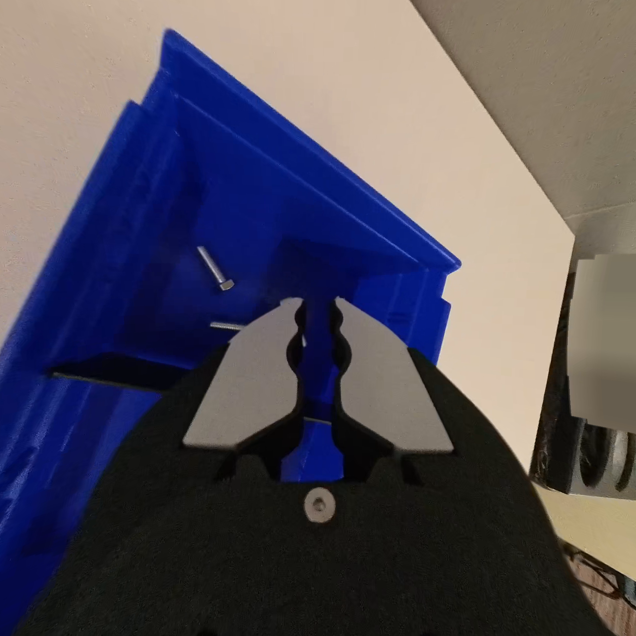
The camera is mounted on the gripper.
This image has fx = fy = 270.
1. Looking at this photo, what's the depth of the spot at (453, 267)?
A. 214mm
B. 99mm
A.
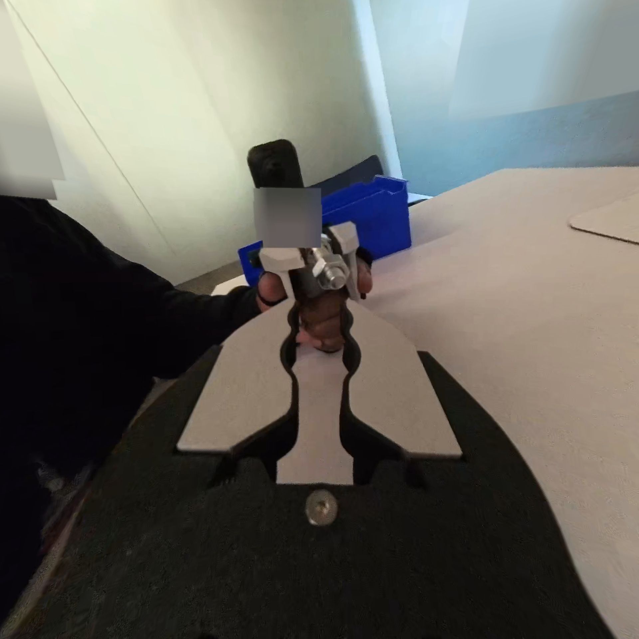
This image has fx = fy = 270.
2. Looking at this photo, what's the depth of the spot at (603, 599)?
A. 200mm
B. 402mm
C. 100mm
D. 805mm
C.
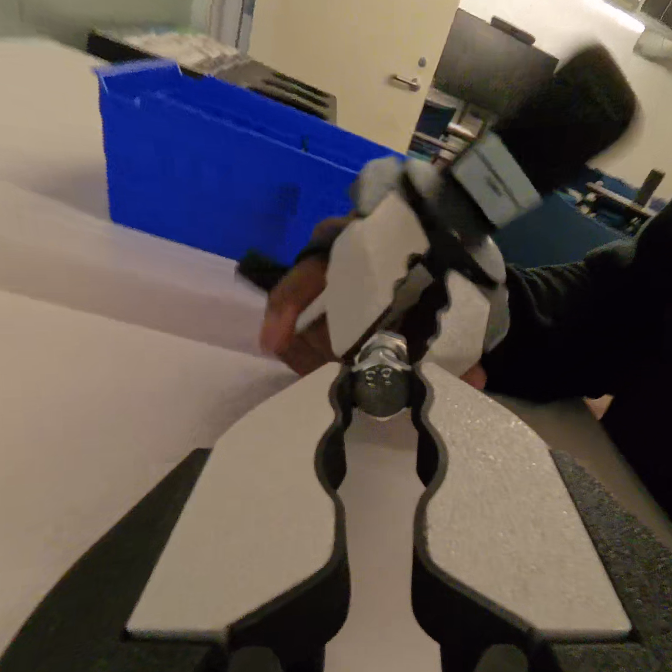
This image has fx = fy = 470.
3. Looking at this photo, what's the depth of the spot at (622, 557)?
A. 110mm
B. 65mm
B.
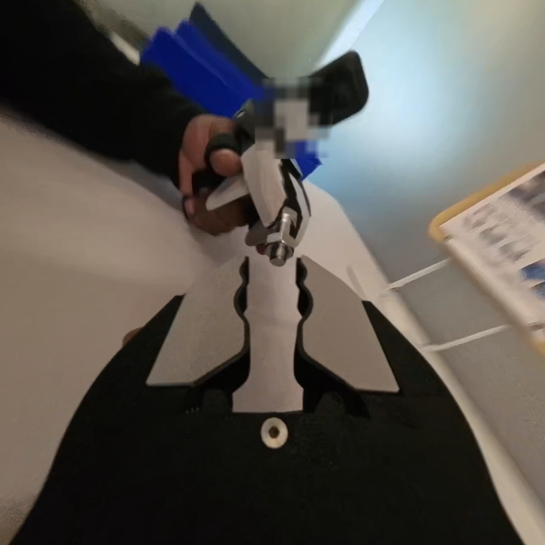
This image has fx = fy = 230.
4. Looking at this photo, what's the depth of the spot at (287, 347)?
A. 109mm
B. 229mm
B.
